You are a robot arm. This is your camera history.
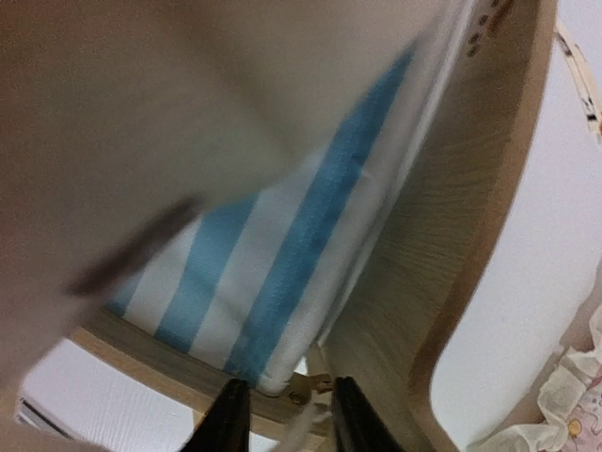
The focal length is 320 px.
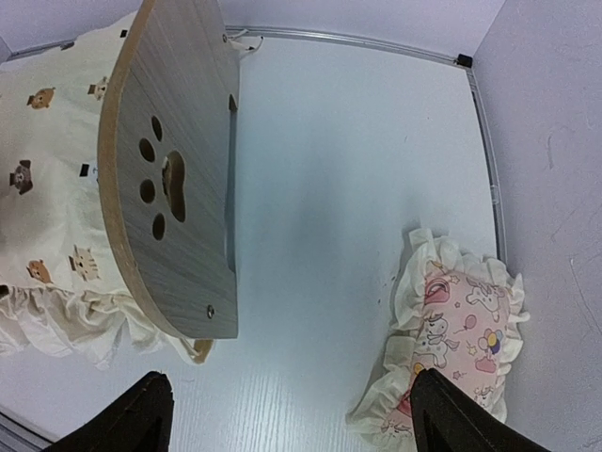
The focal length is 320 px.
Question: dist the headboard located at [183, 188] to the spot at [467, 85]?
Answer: My estimate is 0.533 m.

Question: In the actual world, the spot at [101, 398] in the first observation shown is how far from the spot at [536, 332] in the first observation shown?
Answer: Best guess: 0.374 m.

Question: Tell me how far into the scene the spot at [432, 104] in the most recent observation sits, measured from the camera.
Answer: That's 0.473 m.

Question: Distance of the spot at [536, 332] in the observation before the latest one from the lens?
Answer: It's roughly 0.207 m from the lens.

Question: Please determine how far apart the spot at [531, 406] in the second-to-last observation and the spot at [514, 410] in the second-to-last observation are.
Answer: Roughly 0.018 m in a straight line.

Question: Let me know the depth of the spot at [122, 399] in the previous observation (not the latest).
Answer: That's 0.218 m.

